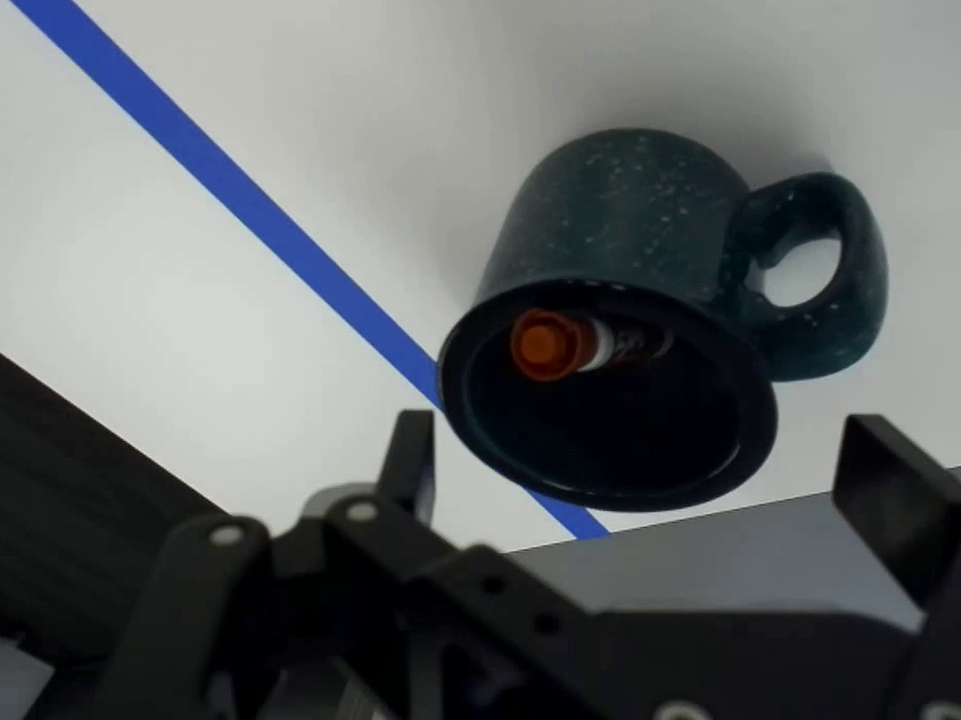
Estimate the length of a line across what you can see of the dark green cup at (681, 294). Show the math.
Physical size ≈ 12.2 cm
Edges: (580, 504), (739, 176)
Size in the image = √((739 − 580)² + (504 − 176)²) = 365 px
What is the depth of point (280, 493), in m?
0.511
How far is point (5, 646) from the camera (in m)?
3.497
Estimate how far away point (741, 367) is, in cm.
19.7
